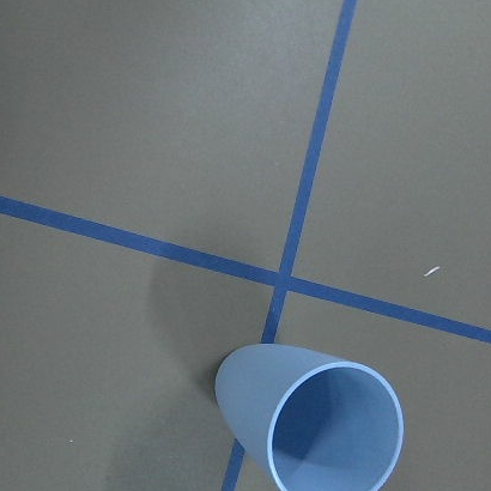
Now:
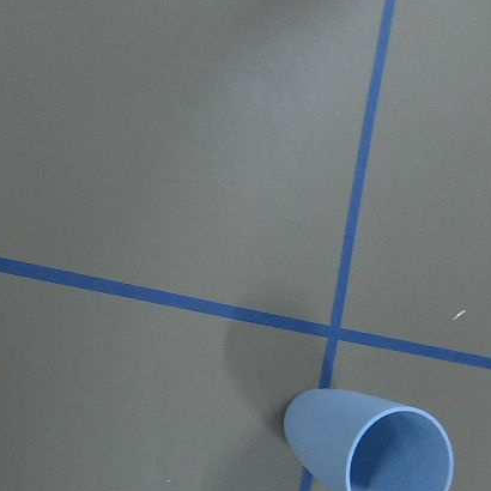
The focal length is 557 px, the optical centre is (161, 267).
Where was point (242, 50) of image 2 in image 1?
out of view
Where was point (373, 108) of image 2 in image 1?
out of view
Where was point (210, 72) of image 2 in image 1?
out of view
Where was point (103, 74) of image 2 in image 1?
out of view
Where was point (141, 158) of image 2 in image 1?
out of view
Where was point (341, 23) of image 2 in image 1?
out of view
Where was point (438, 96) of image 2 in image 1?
out of view
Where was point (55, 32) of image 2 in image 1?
out of view
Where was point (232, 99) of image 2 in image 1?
out of view
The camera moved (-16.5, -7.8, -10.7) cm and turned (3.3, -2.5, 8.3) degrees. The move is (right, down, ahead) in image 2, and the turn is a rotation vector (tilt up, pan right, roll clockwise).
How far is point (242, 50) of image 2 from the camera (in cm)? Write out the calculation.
In image 1: out of view, so can't triangulate
Estimated depth ≈ 44.6 cm
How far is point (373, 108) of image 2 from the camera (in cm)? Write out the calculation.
In image 1: out of view, so can't triangulate
Estimated depth ≈ 47.2 cm
